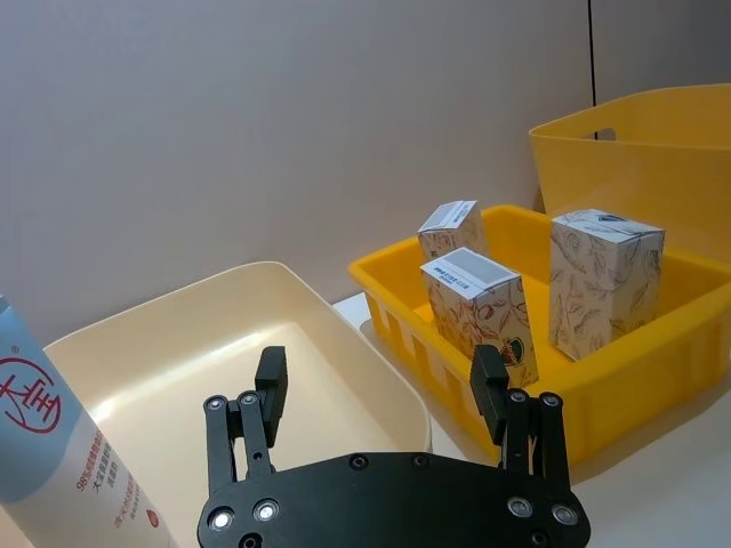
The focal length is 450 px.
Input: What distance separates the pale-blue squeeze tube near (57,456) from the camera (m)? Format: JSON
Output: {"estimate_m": 0.193}
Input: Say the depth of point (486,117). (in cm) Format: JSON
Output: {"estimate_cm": 51.4}
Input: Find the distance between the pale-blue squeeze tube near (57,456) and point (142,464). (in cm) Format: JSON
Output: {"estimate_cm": 17.6}
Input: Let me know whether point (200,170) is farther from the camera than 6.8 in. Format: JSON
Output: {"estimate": true}
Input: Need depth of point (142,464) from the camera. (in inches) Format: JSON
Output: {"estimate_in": 13.8}
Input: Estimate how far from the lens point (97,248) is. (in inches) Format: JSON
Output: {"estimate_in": 16.2}
